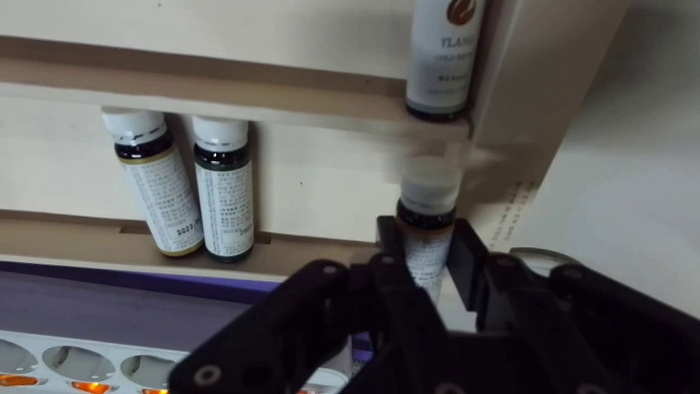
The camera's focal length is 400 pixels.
The depth of the spot at 476,139 is 15.6 cm.
The distance from the camera to the small white-labelled bottle seen at 428,241 is 15.5 cm.
Checking the spot at 319,186 against the purple sheet seen at 109,307, the farther from the camera turns out to be the purple sheet seen at 109,307.
